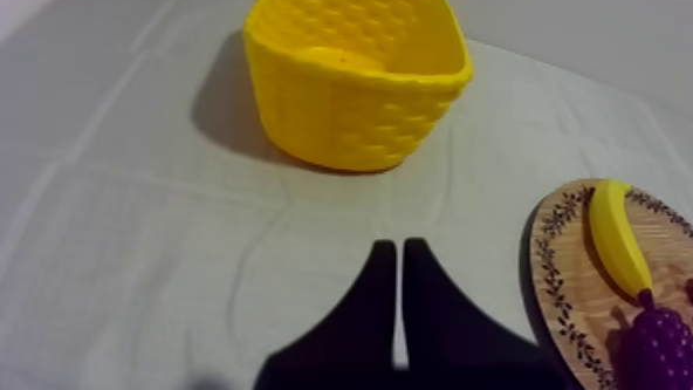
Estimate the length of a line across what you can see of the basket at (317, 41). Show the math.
Real size ≈ 17.3 cm
Opposite edges: (243, 30), (448, 103)
Apparent size = √((448 - 243)² + (103 - 30)²) = 218 px
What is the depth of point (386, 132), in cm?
36.5
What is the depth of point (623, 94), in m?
0.751
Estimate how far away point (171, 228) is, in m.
0.303
